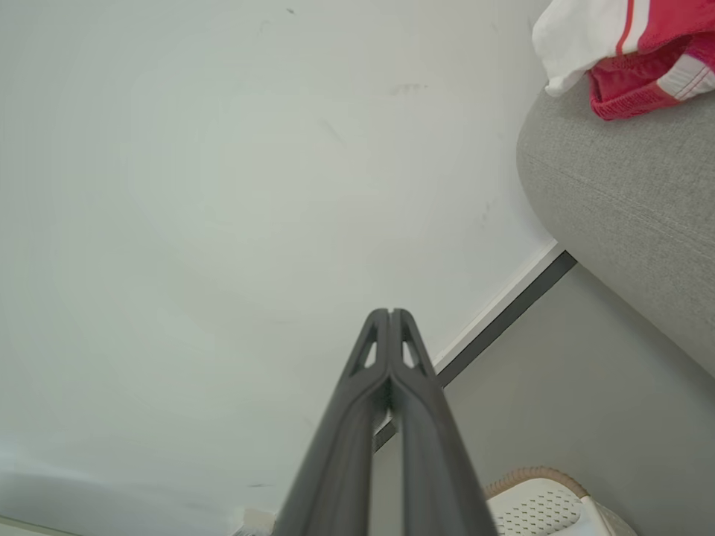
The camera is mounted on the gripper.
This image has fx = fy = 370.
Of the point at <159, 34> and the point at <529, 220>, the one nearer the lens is the point at <159, 34>.
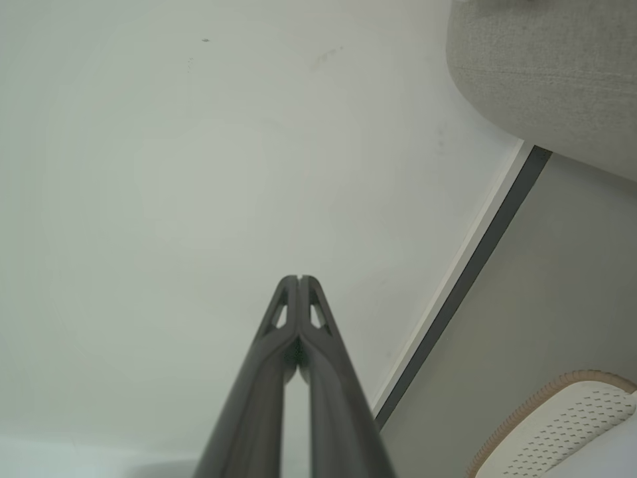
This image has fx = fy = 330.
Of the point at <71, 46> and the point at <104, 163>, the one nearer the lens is the point at <71, 46>.
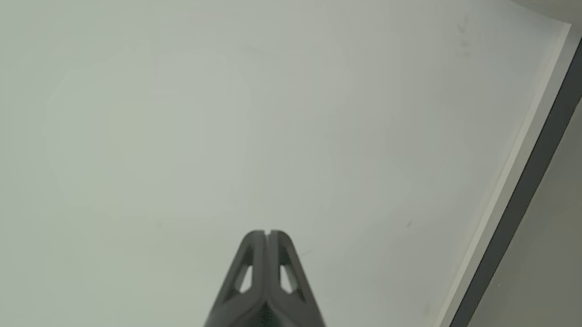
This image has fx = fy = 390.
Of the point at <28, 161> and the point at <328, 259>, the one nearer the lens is the point at <28, 161>.
